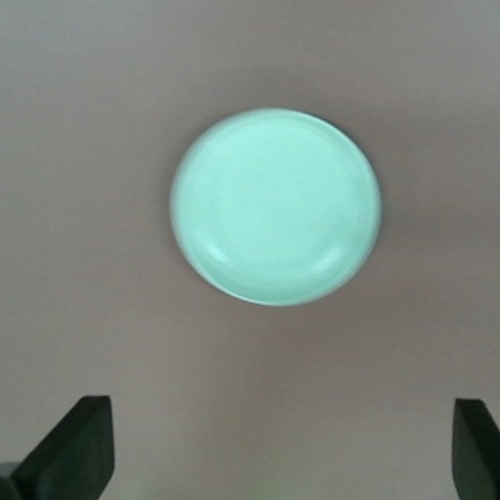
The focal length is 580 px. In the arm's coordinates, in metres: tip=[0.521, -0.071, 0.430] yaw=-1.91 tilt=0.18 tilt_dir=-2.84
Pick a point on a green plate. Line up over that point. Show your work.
Green plate: at (276, 192)
Where the gripper would land: (260, 176)
Gap right in the picture: about 0.016 m
Gap up in the picture: about -0.018 m
Picture right, in the arm's axes = (cos(yaw), sin(yaw)) = (cos(-1.91), sin(-1.91)) = (-0.333, -0.943)
Picture up, in the arm's axes = (-sin(yaw), cos(yaw)) = (0.943, -0.333)
Move = gap right * picture right + gap up * picture up = 0.016 * (-0.333, -0.943) + (-0.018) * (0.943, -0.333) = (-0.022, -0.009) m
New position = tip + move = (0.521, -0.071) + (-0.022, -0.009) = (0.499, -0.080) m
Distance to move = sqrt((-0.022)^2 + (-0.009)^2) = 0.024 m
Already lined up (within 0.02 m)? 0.024 >= 0.02, so no
